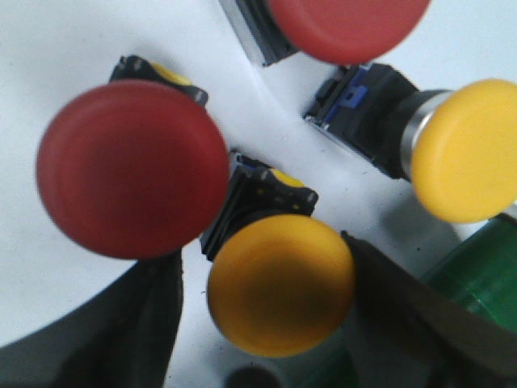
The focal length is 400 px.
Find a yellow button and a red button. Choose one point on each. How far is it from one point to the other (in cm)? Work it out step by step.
Yellow button: at (280, 291), depth ~ 10.0 cm
Red button: at (132, 169), depth ~ 8.0 cm
Gap across the image ~ 4.4 cm
Depth gap = 10.0 - 8.0 = 2.0 cm
Total distance = sqrt(gap across the image**2 + depth gap**2) = sqrt(4.4**2 + 2.0**2) = 4.8 cm
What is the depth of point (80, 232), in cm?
8.1
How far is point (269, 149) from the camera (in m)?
0.169
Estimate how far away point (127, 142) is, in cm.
7.9
